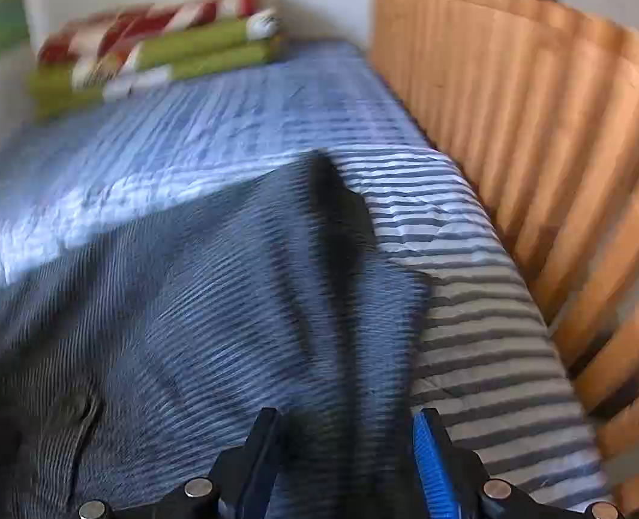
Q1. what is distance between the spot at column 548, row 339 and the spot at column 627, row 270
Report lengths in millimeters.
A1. 91 mm

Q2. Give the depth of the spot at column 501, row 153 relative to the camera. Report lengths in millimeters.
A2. 395 mm

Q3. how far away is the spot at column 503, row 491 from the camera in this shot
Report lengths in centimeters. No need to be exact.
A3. 6 cm

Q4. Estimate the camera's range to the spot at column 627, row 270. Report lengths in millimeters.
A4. 217 mm

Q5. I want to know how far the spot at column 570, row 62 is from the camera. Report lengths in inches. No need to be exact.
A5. 10 in

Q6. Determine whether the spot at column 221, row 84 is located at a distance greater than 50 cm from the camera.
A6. Yes

